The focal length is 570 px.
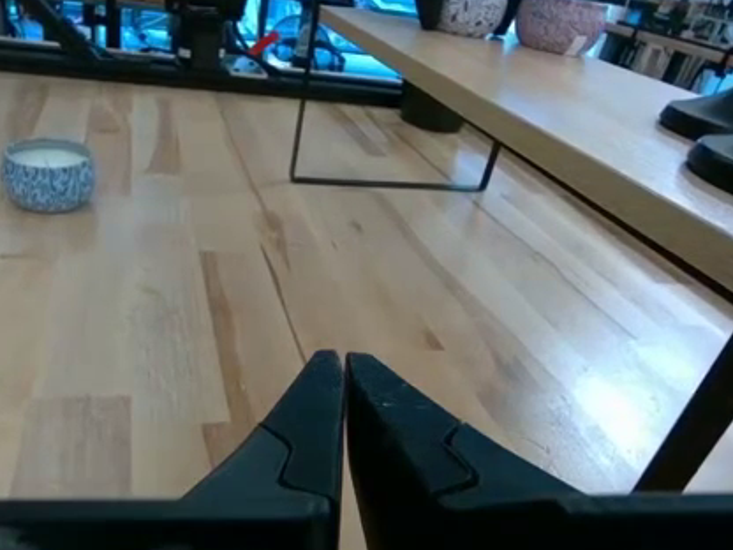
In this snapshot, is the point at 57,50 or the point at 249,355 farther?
the point at 57,50

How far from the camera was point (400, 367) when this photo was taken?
0.314 m

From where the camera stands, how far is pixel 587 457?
0.286 meters

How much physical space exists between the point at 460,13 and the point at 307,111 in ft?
0.994

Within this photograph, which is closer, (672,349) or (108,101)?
(672,349)

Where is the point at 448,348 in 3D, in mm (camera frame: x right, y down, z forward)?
(46, 42, 339)

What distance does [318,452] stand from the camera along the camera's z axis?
0.221ft

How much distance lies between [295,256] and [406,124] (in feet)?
1.351

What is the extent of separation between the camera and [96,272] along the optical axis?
32.6cm

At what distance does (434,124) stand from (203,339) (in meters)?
0.529

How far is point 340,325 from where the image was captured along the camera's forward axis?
337 millimetres

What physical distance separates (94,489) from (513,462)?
0.192 m

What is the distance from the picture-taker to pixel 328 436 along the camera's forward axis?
0.071 metres

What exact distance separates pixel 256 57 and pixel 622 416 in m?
0.635

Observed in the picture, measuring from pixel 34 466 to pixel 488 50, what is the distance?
351 mm

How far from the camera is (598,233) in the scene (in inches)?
21.49

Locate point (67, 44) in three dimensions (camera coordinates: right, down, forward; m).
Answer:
(-0.344, -0.265, 0.629)

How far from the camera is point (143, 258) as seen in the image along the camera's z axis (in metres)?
0.351

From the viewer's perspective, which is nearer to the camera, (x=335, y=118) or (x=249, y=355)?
(x=249, y=355)

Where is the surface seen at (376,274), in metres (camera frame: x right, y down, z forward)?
(0.005, 0.000, 0.397)

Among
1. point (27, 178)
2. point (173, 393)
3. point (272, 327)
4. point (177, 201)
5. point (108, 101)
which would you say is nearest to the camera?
point (173, 393)

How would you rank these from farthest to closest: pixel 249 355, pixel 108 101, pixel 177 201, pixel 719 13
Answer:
1. pixel 719 13
2. pixel 108 101
3. pixel 177 201
4. pixel 249 355

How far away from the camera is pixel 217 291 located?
33.8cm
